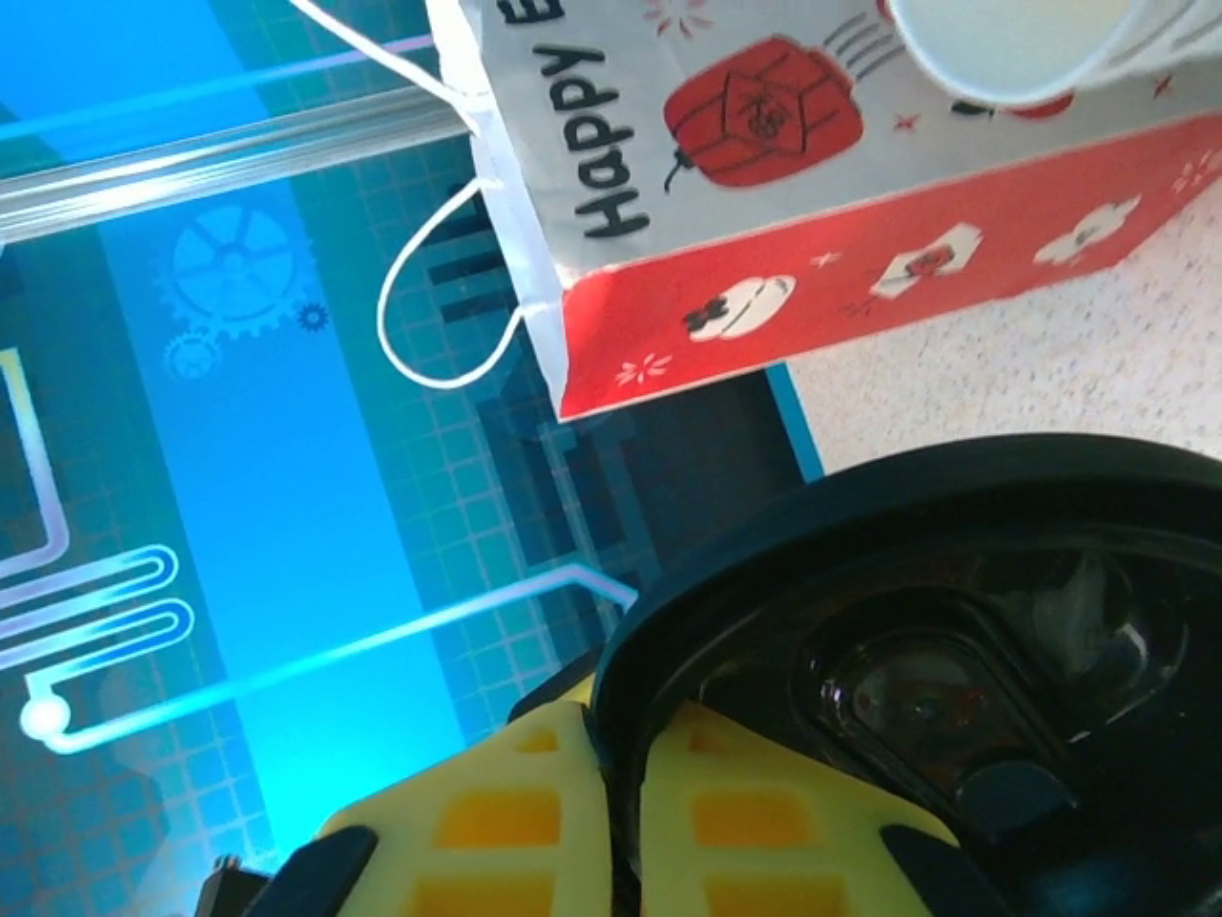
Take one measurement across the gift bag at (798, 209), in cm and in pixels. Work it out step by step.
Physical size: about 28.3 cm
Endpoints: (489, 209), (1179, 209)
Size in pixels = 1179 - 489 = 690 px
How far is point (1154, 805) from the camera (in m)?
0.09
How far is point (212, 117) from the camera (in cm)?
70.9
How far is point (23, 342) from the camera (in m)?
0.72
